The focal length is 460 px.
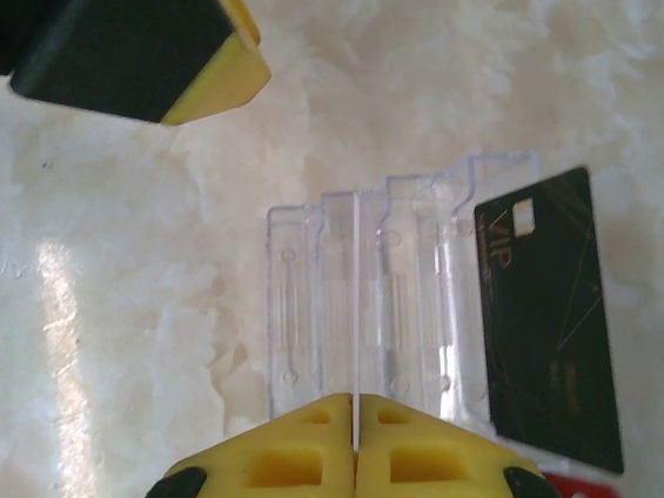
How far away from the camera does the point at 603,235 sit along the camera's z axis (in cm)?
24.8

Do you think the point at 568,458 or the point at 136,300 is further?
the point at 136,300

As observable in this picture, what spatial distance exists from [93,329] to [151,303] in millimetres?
31

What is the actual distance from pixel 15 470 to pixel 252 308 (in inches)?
5.28

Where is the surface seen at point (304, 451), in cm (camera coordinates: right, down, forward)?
(-0.4, 3.1, 7.1)

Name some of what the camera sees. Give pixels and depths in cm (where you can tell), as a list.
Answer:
- black credit card (548, 323): 14.0 cm
- thin pale card (356, 300)
- stand (313, 311): 23.9 cm

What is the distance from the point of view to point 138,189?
0.246 meters

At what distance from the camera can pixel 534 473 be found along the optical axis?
2.44 inches

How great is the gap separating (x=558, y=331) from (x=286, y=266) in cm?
14.1

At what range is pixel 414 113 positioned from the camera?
0.840 ft

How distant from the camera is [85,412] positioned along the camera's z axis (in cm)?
22.9

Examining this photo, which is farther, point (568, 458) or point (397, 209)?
point (397, 209)

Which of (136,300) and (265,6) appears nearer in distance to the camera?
(136,300)

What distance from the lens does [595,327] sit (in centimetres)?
12.4

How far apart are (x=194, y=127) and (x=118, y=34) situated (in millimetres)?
145

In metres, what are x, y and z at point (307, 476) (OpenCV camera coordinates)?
(-0.004, 0.035, 0.072)

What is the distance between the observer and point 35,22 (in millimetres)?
110

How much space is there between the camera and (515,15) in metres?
0.267
